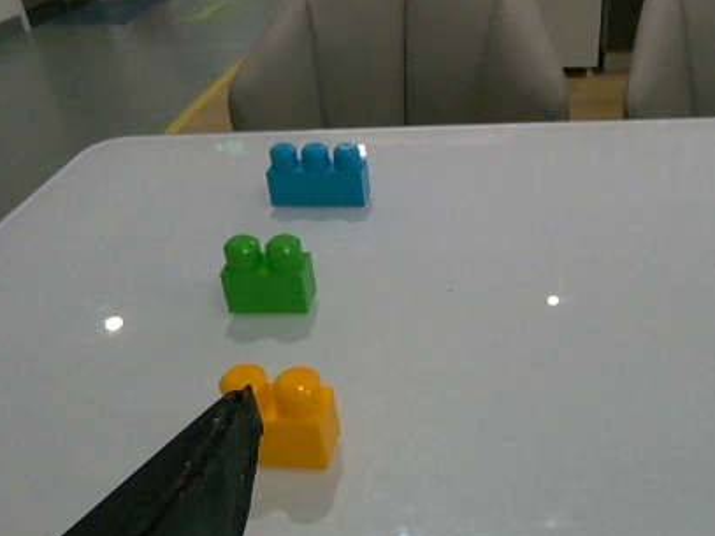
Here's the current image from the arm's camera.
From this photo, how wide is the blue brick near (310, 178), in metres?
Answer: approx. 0.061 m
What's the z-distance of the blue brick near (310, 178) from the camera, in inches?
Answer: approx. 27.1 in
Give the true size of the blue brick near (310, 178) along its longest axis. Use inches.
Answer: approx. 3.9 in
